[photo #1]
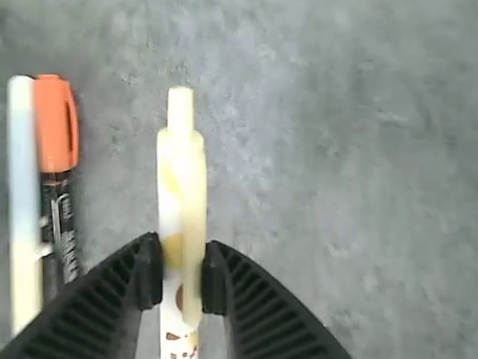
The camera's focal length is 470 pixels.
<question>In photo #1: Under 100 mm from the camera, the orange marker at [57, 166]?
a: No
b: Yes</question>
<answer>a</answer>
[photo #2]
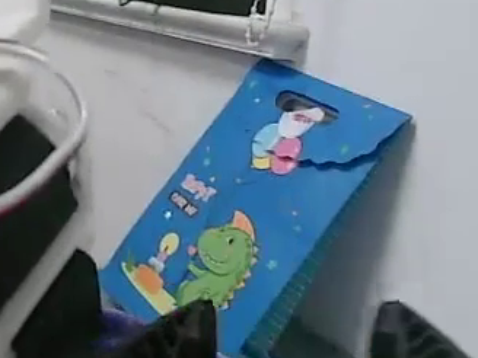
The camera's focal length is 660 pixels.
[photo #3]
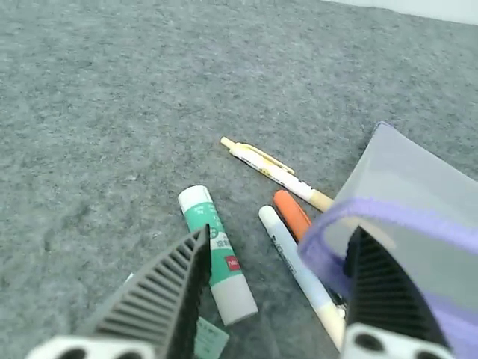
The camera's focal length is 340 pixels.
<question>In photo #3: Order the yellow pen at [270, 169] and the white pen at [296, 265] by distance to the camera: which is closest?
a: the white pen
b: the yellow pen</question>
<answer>a</answer>
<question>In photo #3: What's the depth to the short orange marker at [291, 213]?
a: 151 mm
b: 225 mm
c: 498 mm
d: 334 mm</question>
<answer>b</answer>
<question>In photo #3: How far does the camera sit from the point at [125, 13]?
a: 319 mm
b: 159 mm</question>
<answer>a</answer>
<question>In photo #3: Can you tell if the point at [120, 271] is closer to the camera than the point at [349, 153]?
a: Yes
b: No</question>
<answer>a</answer>
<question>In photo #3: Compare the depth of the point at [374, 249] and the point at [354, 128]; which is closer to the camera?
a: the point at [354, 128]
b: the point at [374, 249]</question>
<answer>b</answer>
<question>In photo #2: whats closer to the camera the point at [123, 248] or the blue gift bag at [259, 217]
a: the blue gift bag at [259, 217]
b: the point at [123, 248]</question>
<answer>a</answer>
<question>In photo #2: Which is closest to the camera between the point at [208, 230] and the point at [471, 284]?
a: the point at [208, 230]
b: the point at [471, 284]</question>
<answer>b</answer>
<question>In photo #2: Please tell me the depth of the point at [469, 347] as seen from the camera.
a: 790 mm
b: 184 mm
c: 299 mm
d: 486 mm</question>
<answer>d</answer>
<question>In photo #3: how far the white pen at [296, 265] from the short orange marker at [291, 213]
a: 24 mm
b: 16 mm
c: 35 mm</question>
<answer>c</answer>
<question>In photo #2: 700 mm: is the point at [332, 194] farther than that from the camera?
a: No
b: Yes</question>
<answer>a</answer>
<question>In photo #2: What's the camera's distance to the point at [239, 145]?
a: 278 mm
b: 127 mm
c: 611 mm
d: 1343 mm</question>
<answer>c</answer>
